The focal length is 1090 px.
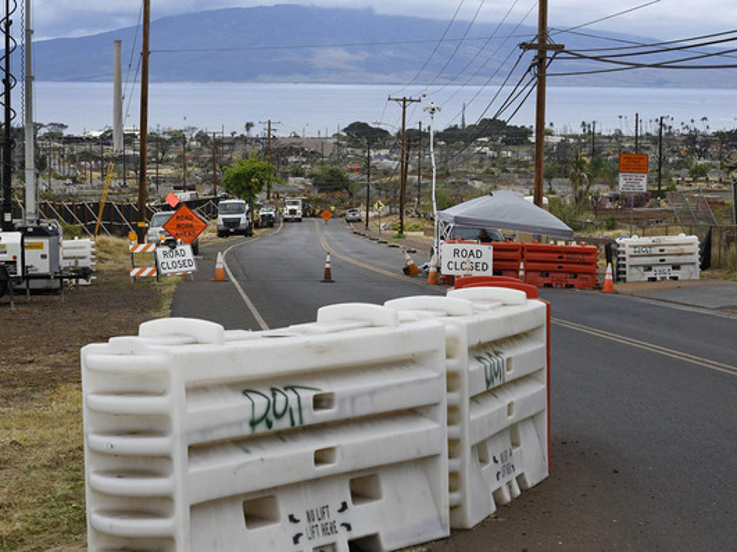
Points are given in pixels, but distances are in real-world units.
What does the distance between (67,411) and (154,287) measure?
59.7 ft

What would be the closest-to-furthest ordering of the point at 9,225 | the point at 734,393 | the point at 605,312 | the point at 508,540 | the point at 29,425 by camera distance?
1. the point at 508,540
2. the point at 29,425
3. the point at 734,393
4. the point at 605,312
5. the point at 9,225

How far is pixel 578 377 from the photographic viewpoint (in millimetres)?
13134

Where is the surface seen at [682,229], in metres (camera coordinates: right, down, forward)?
(11.84, -1.75, 41.03)

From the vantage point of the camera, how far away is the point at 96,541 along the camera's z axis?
564cm

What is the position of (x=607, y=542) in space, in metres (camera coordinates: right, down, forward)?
(1.45, 1.62, 6.60)

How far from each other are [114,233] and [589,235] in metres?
27.4

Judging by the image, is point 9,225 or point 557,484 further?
point 9,225

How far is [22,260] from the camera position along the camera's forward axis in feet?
78.5

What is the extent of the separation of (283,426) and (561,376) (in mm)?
7861

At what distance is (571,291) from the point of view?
2863 centimetres

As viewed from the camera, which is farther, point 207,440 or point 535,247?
point 535,247

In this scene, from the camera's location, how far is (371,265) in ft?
136

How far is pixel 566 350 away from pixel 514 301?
7708mm

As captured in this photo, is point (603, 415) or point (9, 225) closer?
point (603, 415)

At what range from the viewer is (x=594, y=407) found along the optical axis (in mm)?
11135

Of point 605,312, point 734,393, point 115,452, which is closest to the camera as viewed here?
point 115,452

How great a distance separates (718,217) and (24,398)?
40382 millimetres

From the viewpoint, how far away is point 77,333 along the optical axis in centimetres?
1817

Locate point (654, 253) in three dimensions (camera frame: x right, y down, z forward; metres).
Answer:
(8.08, -0.65, 30.74)

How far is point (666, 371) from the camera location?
13.7 metres

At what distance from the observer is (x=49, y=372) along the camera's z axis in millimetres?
13789

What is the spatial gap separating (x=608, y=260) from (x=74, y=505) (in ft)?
84.1
